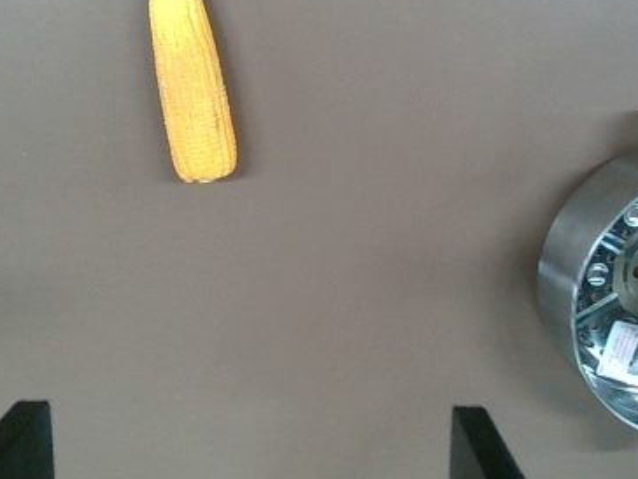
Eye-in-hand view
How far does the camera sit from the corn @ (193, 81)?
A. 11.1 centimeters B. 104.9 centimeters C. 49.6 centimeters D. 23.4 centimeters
C
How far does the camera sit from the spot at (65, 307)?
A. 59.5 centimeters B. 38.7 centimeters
A
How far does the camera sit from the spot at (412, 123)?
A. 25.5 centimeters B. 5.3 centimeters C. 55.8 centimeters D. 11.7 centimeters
C
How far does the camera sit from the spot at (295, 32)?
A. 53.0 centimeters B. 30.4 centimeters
A
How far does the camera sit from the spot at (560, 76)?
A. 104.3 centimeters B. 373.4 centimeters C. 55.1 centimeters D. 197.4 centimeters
C
